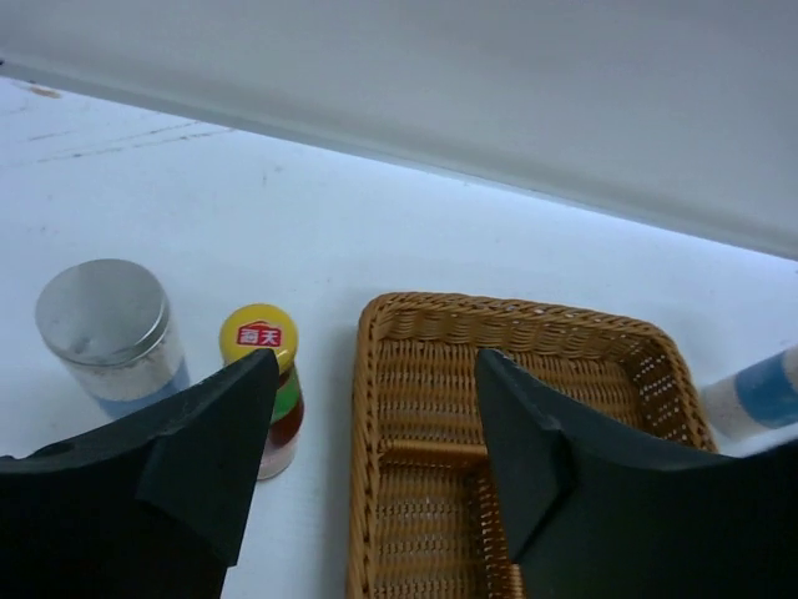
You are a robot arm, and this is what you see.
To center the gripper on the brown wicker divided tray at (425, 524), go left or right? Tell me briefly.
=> right
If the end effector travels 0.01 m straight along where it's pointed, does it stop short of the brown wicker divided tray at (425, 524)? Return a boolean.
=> True
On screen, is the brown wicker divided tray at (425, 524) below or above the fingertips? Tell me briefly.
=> In the photo, the brown wicker divided tray at (425, 524) is below the fingertips.
